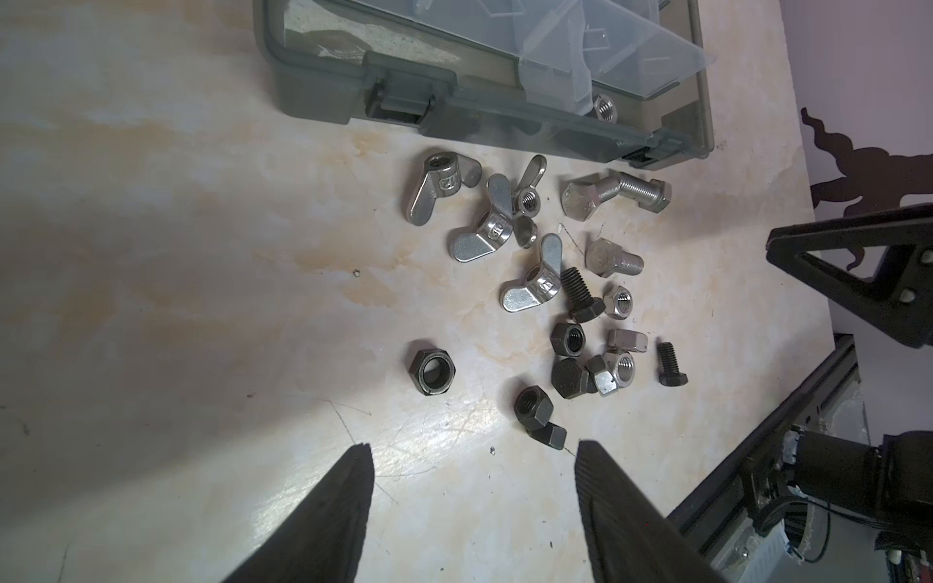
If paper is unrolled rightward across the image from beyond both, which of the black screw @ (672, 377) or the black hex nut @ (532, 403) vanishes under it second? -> the black screw
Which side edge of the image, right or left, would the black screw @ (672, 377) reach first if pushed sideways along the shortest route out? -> right
